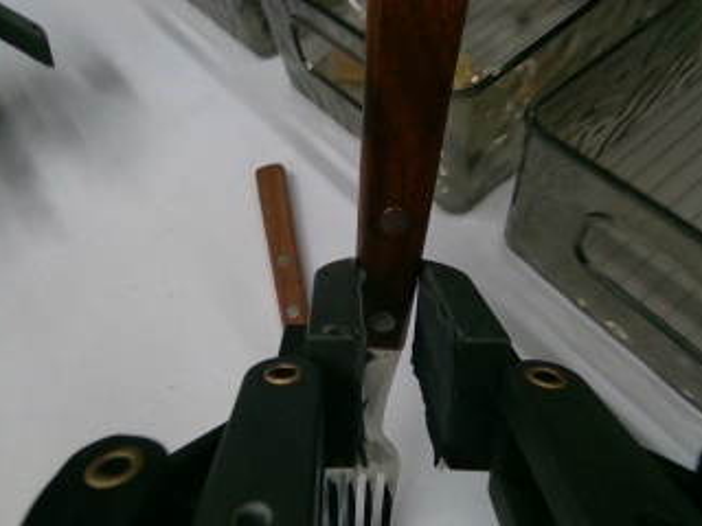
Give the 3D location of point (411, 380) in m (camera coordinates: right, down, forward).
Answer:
(0.025, 0.048, 0.197)

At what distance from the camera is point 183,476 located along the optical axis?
6.2 cm

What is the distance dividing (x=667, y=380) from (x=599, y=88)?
11.1 centimetres

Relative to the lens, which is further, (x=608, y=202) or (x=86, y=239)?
(x=86, y=239)

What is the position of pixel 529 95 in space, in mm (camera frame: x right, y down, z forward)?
(71, -67, 192)

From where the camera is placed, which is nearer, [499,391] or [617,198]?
[499,391]

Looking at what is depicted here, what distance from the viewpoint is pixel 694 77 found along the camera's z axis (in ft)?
0.784

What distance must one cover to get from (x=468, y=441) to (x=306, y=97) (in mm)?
256

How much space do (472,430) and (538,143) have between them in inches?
4.33

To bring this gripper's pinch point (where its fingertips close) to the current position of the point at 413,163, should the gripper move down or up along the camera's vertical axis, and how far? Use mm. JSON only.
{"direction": "up", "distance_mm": 24}

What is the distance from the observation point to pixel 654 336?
6.65 inches

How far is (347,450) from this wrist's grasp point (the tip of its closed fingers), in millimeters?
44

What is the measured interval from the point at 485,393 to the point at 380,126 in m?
0.046

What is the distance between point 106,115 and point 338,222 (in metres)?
0.199

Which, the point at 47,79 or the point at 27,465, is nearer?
the point at 27,465

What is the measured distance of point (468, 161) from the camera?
0.657 ft

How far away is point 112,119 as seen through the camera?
319mm

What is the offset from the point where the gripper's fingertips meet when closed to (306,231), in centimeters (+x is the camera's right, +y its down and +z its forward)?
(-2.9, -2.3, 13.0)

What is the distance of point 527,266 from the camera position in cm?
21.1

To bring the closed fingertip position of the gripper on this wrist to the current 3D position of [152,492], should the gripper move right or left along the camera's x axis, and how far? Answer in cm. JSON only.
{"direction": "left", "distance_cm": 2.9}

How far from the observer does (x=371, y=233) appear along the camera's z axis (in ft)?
0.300

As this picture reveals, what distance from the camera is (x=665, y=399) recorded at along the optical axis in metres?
0.178

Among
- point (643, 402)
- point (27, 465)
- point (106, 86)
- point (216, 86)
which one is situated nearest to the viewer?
point (643, 402)

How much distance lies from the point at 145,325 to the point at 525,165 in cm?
18.7

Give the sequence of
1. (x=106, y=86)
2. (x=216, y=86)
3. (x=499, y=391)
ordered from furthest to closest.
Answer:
(x=106, y=86), (x=216, y=86), (x=499, y=391)

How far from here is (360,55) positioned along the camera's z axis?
0.654 feet

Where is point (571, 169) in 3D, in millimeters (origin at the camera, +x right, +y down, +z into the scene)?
(68, -29, 148)
